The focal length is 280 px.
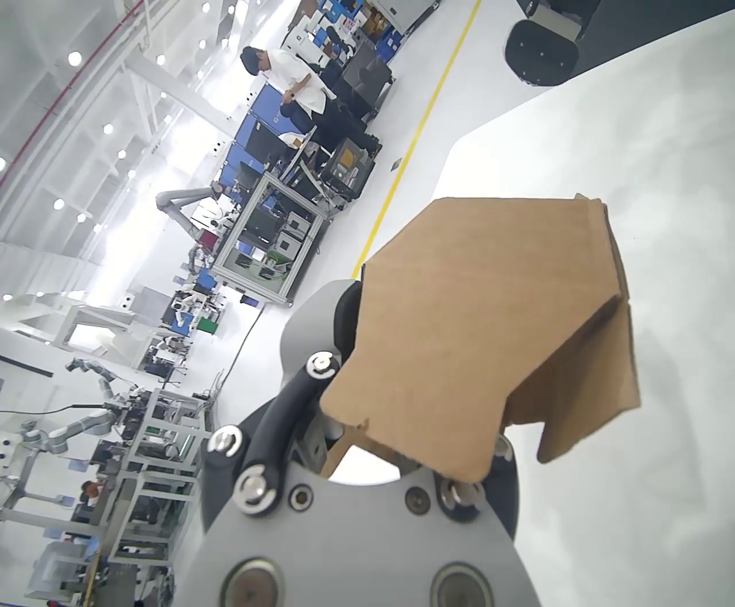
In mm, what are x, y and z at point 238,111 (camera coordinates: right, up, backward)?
(-2785, 4506, -6117)

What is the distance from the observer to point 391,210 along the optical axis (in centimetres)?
219.8

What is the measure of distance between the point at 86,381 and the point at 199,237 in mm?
5971

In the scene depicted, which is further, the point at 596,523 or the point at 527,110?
the point at 527,110

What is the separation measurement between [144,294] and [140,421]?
182.31 inches

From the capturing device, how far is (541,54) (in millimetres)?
207

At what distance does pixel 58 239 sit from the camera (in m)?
5.871

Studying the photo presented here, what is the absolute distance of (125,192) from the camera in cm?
621.0

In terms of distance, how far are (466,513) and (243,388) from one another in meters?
3.500

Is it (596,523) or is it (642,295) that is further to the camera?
(642,295)

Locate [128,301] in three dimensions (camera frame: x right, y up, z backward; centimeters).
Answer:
(-554.2, 12.0, -636.9)

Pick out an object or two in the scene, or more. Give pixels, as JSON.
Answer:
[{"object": "carton", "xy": [477, 322]}]

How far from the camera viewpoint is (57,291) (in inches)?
237.65

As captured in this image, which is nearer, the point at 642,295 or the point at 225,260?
the point at 642,295

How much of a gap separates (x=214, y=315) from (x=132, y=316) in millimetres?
1916

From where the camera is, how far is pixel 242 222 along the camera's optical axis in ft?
9.255

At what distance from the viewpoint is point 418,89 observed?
2978 mm

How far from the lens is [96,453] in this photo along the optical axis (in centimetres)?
374.3
